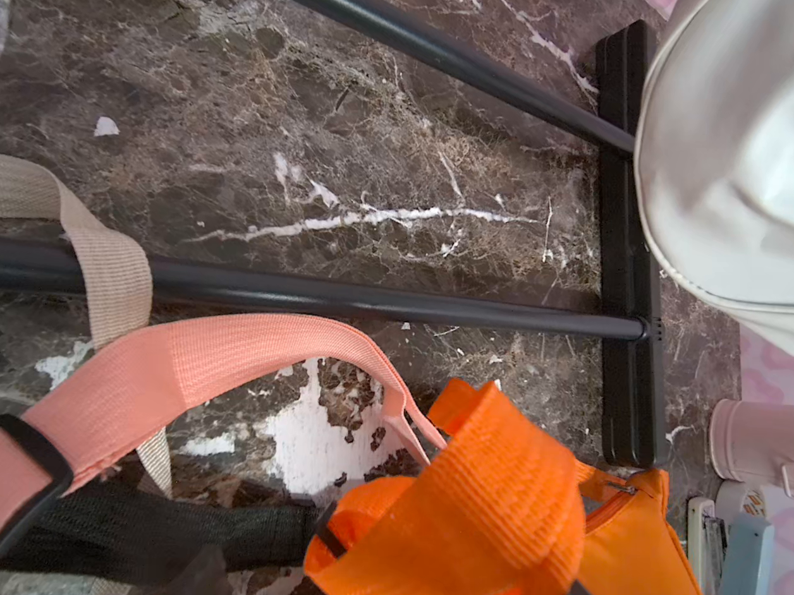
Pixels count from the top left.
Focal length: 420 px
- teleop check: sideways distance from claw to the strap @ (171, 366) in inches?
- With respect to the gripper tips, the lateral displacement of the strap @ (171, 366) is 3.2 inches to the left.
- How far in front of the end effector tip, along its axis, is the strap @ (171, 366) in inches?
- The forward distance from the fingertips along the gripper's axis to the strap @ (171, 366) is 3.2 inches.
